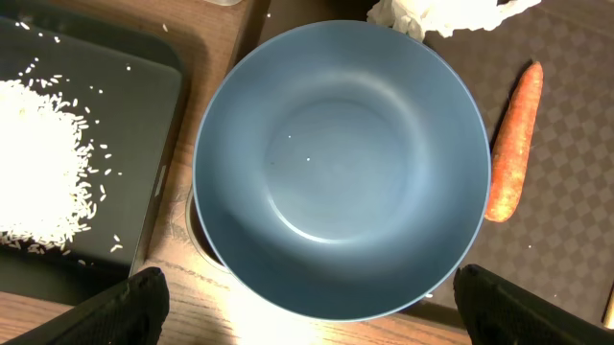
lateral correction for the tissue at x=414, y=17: Right 8 centimetres.
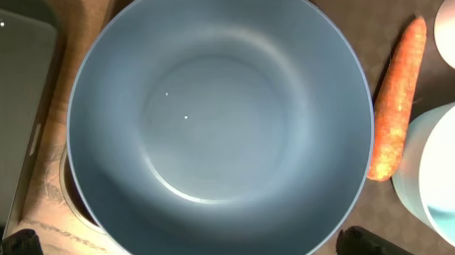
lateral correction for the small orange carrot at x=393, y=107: Right 16 centimetres.
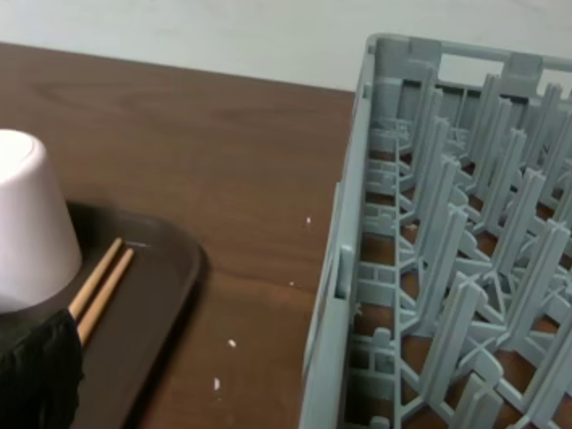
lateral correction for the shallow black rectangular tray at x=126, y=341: Left 11 centimetres.
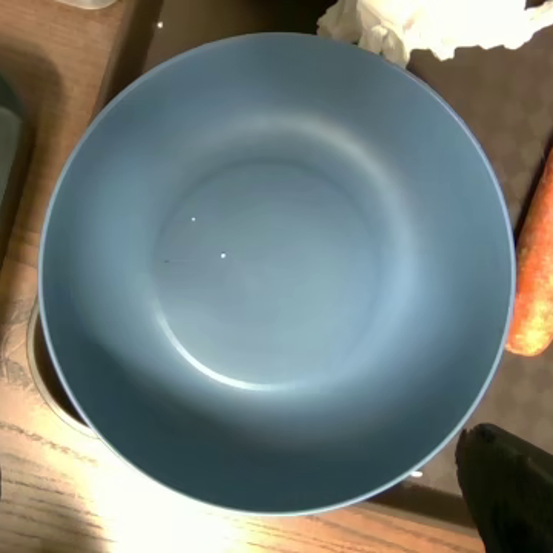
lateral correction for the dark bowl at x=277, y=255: Right 3 centimetres.
